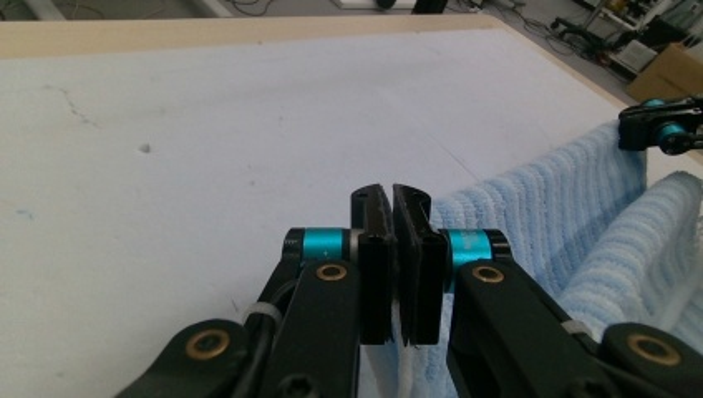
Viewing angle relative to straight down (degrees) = 44
